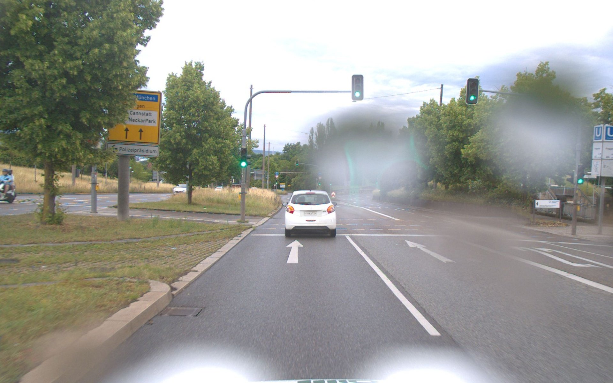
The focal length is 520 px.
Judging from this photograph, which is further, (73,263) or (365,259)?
(365,259)

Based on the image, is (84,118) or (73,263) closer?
(73,263)

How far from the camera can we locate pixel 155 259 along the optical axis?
10.4 metres

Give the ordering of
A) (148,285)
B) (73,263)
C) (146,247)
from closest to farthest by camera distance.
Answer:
(148,285), (73,263), (146,247)

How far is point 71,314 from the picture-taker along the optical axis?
18.6 ft

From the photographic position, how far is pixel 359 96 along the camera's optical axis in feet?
72.2

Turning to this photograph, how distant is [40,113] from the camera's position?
511 inches

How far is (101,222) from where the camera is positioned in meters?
16.9

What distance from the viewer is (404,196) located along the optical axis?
63701 mm

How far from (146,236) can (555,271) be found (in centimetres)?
983

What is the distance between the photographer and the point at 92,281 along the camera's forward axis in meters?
7.41

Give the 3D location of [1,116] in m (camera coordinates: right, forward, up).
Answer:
(-7.86, 13.08, 1.73)

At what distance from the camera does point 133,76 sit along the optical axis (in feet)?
45.1

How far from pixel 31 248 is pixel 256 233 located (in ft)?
25.4

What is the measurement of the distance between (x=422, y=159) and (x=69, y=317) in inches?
1839

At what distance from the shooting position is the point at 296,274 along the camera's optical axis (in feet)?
30.4

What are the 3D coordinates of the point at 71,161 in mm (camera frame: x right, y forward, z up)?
(-6284, 13527, 672)

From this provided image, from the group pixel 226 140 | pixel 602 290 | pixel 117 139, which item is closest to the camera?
pixel 602 290

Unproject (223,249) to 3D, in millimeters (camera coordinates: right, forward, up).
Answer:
(-2176, 12721, -1429)

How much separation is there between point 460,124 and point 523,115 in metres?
10.8

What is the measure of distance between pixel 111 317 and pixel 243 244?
861cm

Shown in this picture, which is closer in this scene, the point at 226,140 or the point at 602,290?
the point at 602,290

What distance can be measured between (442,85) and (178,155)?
115 ft
